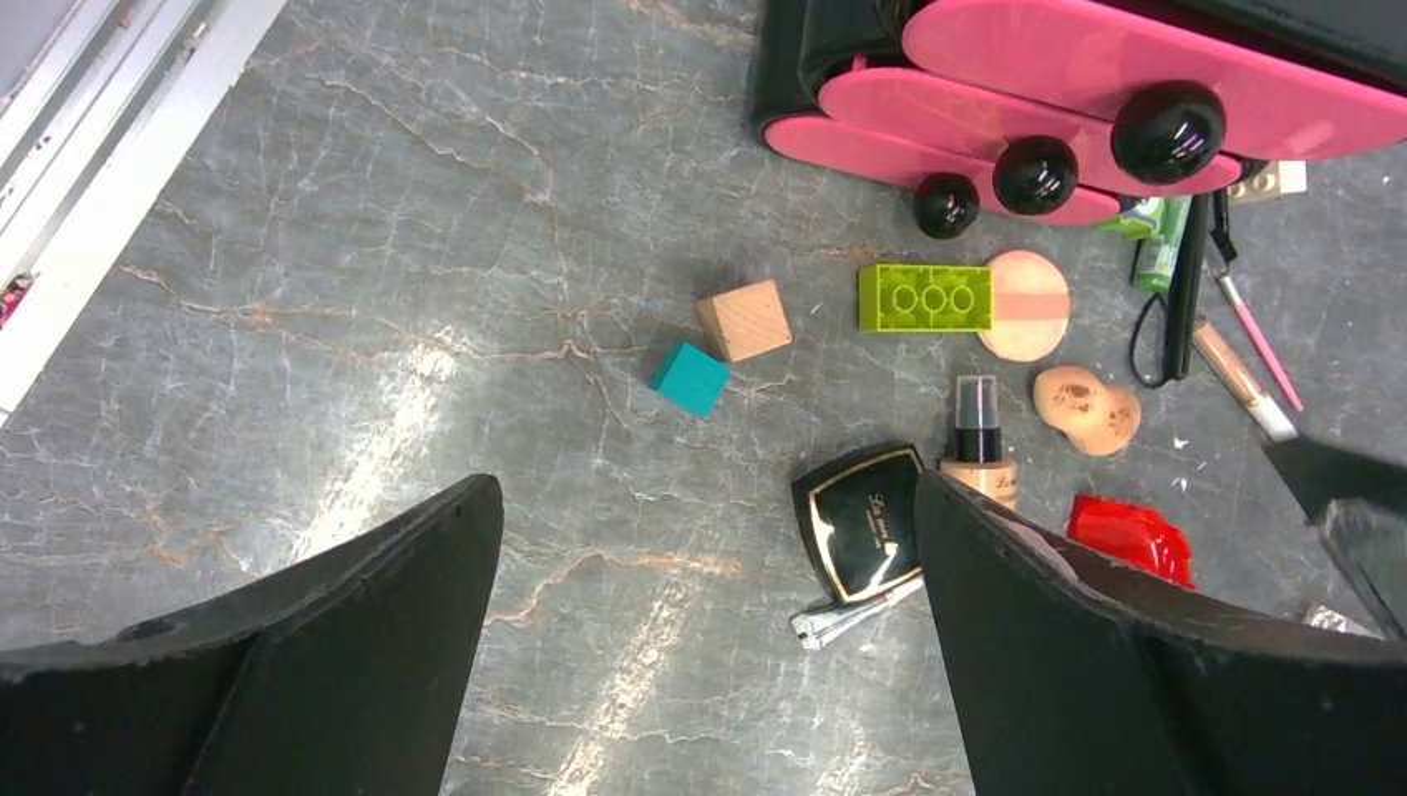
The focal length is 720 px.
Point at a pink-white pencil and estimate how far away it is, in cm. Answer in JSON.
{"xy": [1223, 277], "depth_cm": 42.2}
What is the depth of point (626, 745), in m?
0.335
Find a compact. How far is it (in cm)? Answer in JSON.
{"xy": [851, 496], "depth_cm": 34.1}
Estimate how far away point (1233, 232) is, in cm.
42.4
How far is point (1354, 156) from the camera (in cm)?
44.9
